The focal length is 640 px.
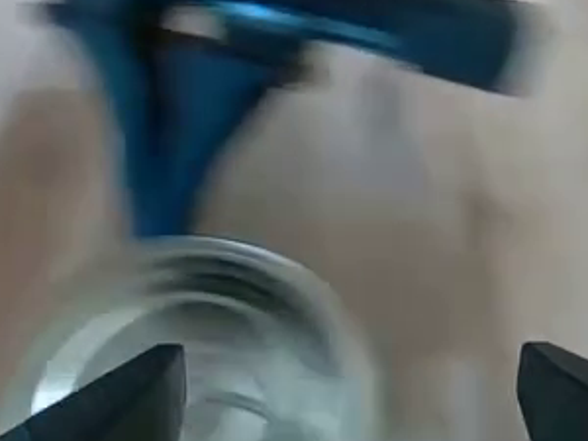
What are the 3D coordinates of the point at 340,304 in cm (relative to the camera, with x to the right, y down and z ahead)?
(1.4, 2.6, 19.5)

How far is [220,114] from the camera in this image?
0.181m

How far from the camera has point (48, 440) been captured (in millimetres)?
68

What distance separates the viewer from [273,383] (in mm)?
170

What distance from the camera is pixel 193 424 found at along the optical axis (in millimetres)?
169

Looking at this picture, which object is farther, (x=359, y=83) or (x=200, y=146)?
(x=359, y=83)

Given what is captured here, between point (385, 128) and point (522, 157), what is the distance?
0.167 ft

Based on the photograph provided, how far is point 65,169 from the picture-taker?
0.237 meters

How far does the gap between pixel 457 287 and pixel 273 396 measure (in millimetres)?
69

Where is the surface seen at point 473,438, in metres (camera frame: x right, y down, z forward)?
(0.049, 0.059, 0.167)

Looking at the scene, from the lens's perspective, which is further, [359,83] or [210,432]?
[359,83]

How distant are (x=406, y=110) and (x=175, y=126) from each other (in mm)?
101

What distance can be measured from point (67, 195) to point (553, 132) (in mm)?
179

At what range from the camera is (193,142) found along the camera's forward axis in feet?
0.611

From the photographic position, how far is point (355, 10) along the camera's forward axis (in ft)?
0.513

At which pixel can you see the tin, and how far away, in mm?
(200,418), 170 mm

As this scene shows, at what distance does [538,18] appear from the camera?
0.279 meters

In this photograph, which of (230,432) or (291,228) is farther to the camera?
(291,228)
